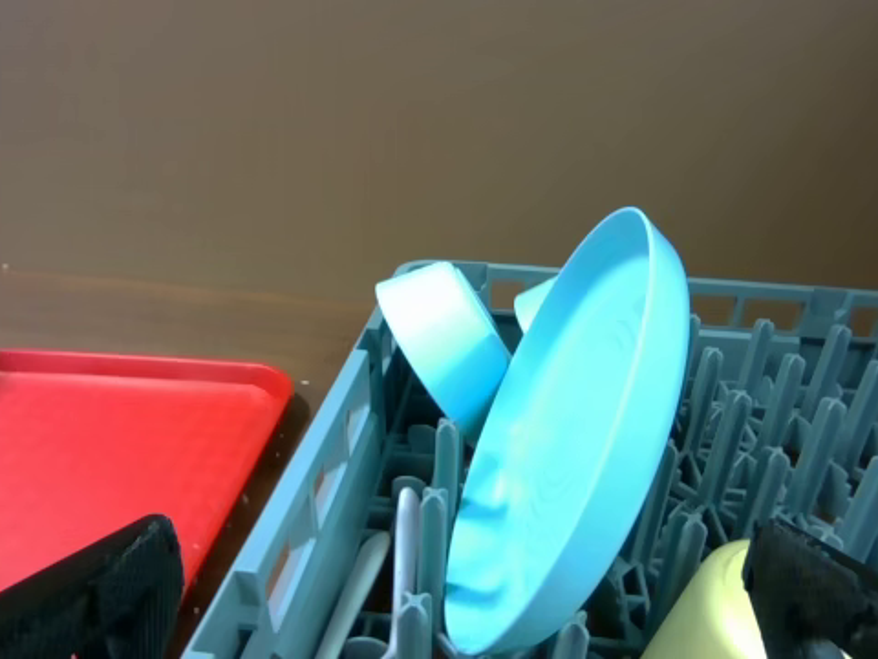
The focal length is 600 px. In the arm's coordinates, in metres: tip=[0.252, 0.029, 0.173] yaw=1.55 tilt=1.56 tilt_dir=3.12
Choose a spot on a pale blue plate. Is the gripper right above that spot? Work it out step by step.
Pale blue plate: pixel (573, 438)
Spot straight below the gripper: below the image
Offset right in the image ~ 0.055 m
Offset up in the image ~ 0.157 m
Image right, in the arm's axes = (cos(yaw), sin(yaw)) = (cos(1.55), sin(1.55)) = (0.021, 1.000)
Image up, in the arm's axes = (-sin(yaw), cos(yaw)) = (-1.000, 0.021)
Move = offset right * image right + offset up * image up = 0.055 * (0.021, 1.000) + 0.157 * (-1.000, 0.021) = (-0.156, 0.058) m
Target = tip + move = (0.252, 0.029) + (-0.156, 0.058) = (0.096, 0.087) m
Distance to move = sqrt((-0.156)**2 + 0.058**2) = 0.166 m
Lined up (within 0.02 m)? 0.166 >= 0.02, so no
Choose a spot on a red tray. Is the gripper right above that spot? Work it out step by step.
Red tray: pixel (50, 445)
Spot straight below the gripper: below the image
Offset right in the image ~ -0.275 m
Offset up in the image ~ 0.256 m
Image right, in the arm's axes = (cos(yaw), sin(yaw)) = (cos(1.55), sin(1.55)) = (0.021, 1.000)
Image up, in the arm's axes = (-sin(yaw), cos(yaw)) = (-1.000, 0.021)
Move = offset right * image right + offset up * image up = -0.275 * (0.021, 1.000) + 0.256 * (-1.000, 0.021) = (-0.262, -0.270) m
Target = tip + move = (0.252, 0.029) + (-0.262, -0.270) = (-0.010, -0.241) m
Distance to move = sqrt((-0.262)**2 + (-0.270)**2) = 0.376 m
Lined up (within 0.02 m)? 0.376 >= 0.02, so no
